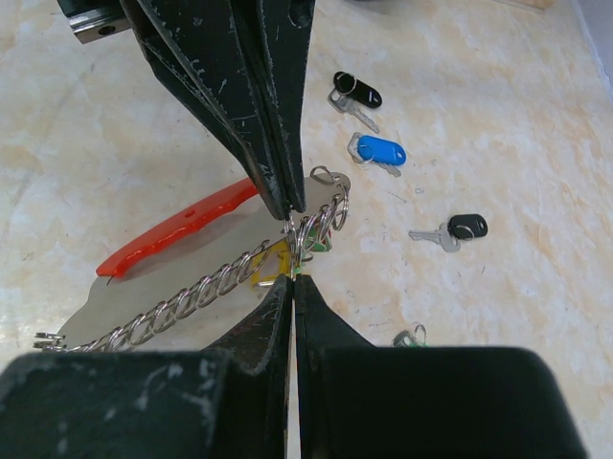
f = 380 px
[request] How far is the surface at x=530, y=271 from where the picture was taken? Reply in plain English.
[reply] The distance from the camera to the surface at x=530, y=271 comes out to 35.6 cm.
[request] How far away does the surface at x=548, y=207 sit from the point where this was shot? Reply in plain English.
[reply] Relative to the camera, the surface at x=548, y=207 sits at a depth of 39.5 cm.
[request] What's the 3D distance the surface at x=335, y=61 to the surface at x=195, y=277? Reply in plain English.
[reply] The vector from the surface at x=335, y=61 to the surface at x=195, y=277 has a length of 24.5 cm.
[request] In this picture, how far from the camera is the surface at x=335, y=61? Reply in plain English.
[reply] Seen from the camera, the surface at x=335, y=61 lies at a depth of 32.5 cm.
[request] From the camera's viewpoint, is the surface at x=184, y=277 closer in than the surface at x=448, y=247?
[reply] Yes
